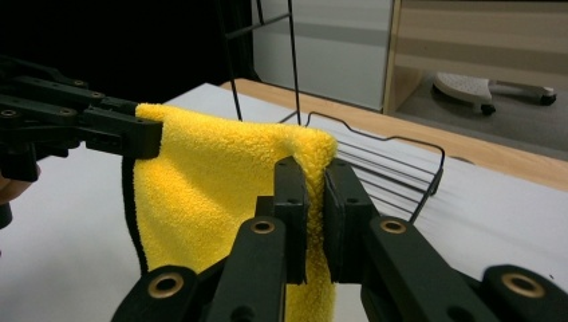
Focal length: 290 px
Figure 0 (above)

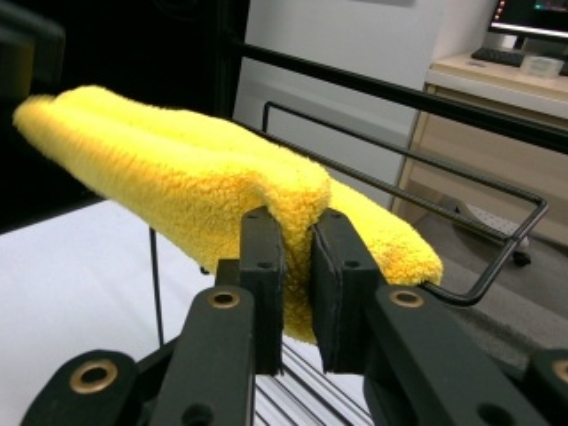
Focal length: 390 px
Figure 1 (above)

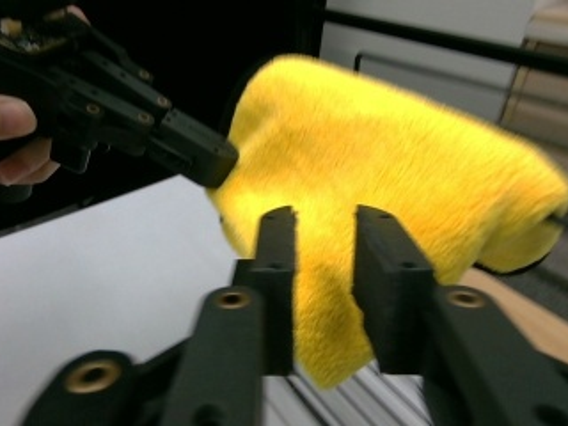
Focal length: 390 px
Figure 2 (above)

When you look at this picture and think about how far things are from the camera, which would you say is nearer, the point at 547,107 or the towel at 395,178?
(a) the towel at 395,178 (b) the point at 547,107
a
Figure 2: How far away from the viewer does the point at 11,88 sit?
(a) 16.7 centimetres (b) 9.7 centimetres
a
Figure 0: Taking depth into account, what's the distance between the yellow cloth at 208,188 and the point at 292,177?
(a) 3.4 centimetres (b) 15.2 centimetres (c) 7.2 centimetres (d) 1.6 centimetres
c
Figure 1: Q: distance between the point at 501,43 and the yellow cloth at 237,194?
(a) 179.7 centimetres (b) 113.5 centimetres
a
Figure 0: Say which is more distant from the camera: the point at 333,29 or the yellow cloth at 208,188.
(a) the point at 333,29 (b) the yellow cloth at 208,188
a
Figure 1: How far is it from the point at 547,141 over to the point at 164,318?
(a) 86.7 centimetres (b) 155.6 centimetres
a
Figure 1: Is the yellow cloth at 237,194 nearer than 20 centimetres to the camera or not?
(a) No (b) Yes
b
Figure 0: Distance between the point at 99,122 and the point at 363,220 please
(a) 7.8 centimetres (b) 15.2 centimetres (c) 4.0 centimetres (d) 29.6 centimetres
b
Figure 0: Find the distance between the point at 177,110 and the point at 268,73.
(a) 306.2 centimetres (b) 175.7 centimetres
b
